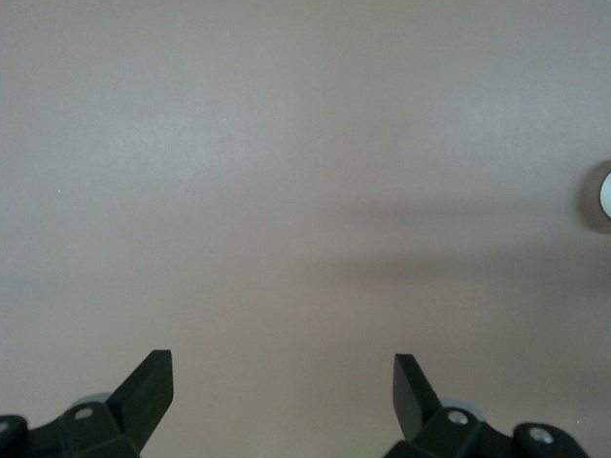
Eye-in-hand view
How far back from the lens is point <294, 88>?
22.4 inches
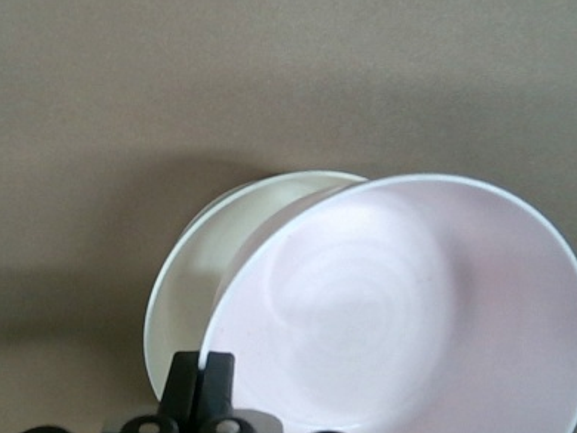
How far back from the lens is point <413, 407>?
8.4 inches
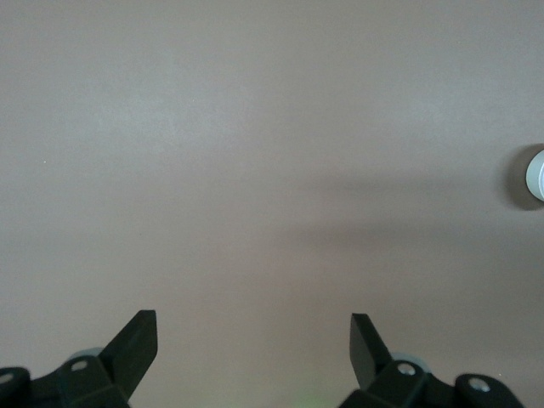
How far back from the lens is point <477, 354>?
25.2 inches
